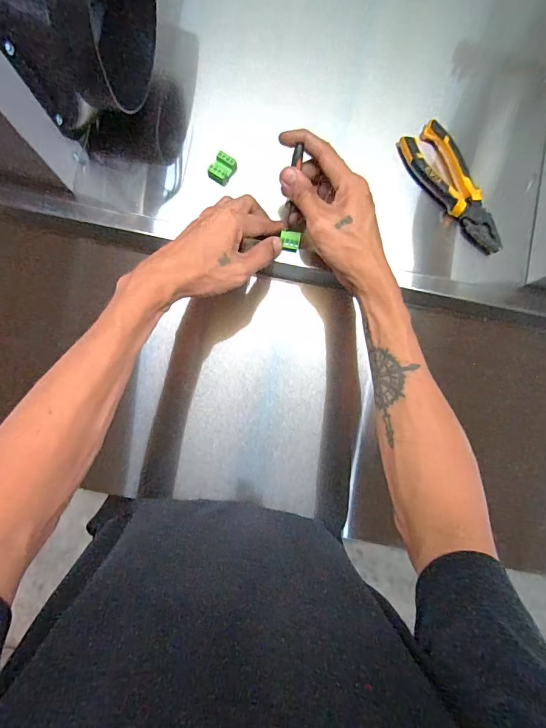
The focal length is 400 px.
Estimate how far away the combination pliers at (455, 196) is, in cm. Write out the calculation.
Opposite edges: (423, 126), (496, 253)
Physical size parallel to the image plane ≈ 16.4 cm
Size in the image = sqrt((496 - 423)^2 + (253 - 126)^2) = 146 px
Distance from the camera = focal length * physical size / size in the image = 400 * 16.4 / 146 = 44.9 cm
